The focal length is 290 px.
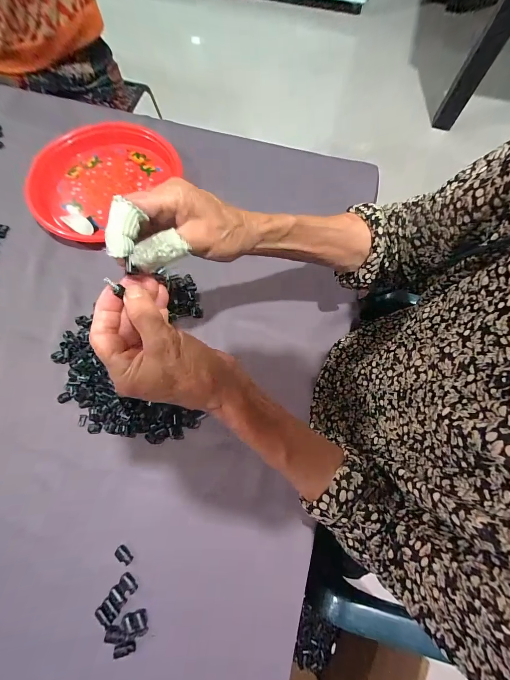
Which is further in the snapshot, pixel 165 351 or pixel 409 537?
pixel 409 537

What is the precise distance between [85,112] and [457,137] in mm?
1469

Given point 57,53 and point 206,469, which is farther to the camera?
point 57,53

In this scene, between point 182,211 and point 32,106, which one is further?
point 32,106

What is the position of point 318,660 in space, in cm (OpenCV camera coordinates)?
(14.5, 73.6, 65.0)

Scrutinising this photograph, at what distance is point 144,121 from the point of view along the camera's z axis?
0.546 metres

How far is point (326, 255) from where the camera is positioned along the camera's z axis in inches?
12.72

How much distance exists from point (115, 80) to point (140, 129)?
1.147 feet

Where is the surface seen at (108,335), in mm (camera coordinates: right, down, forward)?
(-105, -3, 210)

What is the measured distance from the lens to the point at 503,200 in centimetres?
22.8

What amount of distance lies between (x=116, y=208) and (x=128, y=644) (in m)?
0.423

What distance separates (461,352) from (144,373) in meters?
0.237

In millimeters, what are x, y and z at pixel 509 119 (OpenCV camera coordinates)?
(1075, -928, 1245)

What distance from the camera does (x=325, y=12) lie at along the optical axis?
1608 millimetres

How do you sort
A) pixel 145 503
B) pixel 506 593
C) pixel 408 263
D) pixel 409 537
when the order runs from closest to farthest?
1. pixel 506 593
2. pixel 409 537
3. pixel 408 263
4. pixel 145 503

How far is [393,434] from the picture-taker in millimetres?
281

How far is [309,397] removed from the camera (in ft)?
1.296

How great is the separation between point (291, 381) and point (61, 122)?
0.637 metres

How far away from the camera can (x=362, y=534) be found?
232 mm

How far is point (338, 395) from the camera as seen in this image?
0.367 metres

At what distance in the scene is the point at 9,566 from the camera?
409 mm

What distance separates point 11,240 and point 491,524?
653 millimetres

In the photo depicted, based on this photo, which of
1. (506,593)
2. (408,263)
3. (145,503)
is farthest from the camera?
(145,503)
